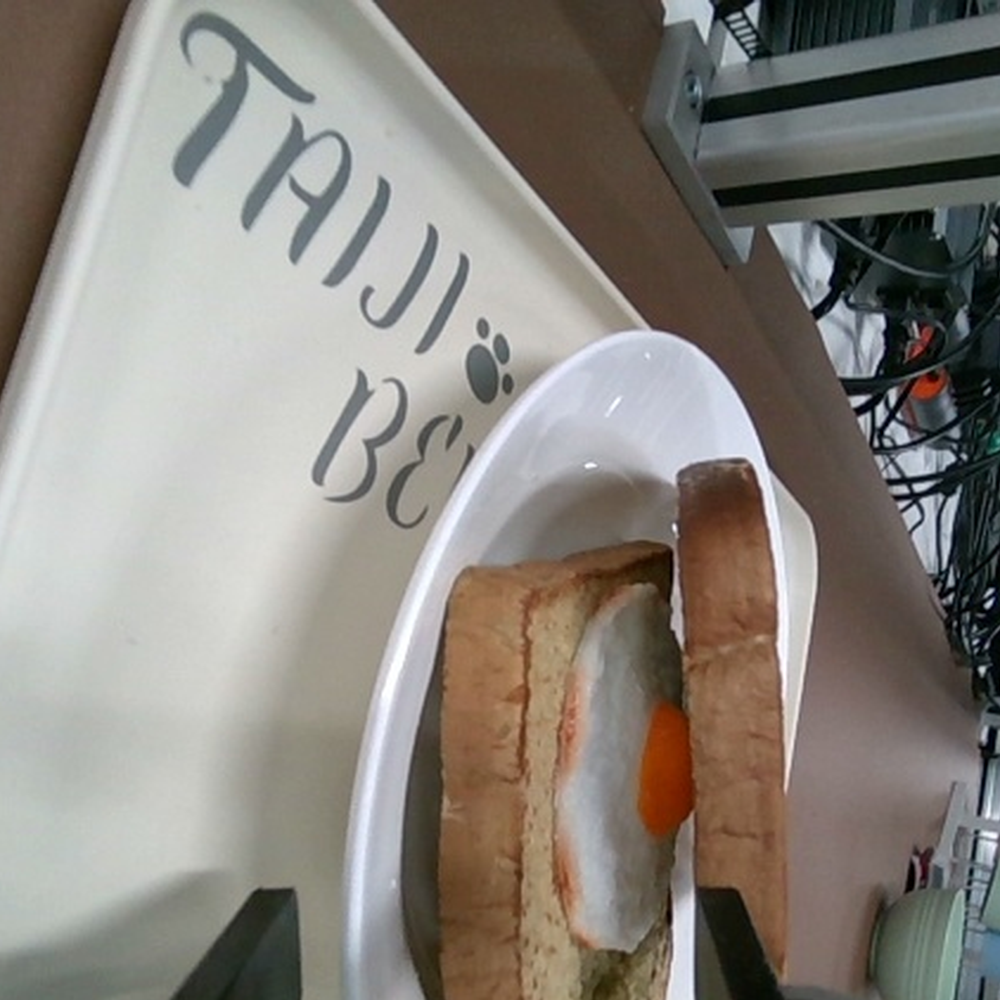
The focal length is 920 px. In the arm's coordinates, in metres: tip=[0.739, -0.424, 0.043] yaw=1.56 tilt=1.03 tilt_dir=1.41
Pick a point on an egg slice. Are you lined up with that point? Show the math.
Egg slice: at (624, 764)
Going straight down, the gripper lands at: (473, 917)
Offset right in the image ≈ 0.051 m
Offset up in the image ≈ 0.012 m
Image right, in the arm's axes = (cos(yaw), sin(yaw)) = (cos(1.56), sin(1.56)) = (0.011, 1.000)
Image up, in the arm's axes = (-sin(yaw), cos(yaw)) = (-1.000, 0.011)
Move = offset right * image right + offset up * image up = 0.051 * (0.011, 1.000) + 0.012 * (-1.000, 0.011) = (-0.011, 0.051) m
Target = tip + move = (0.739, -0.424) + (-0.011, 0.051) = (0.728, -0.373) m
Distance to move = sqrt((-0.011)^2 + 0.051^2) = 0.052 m
Lined up (within 0.02 m)? 0.052 >= 0.02, so no
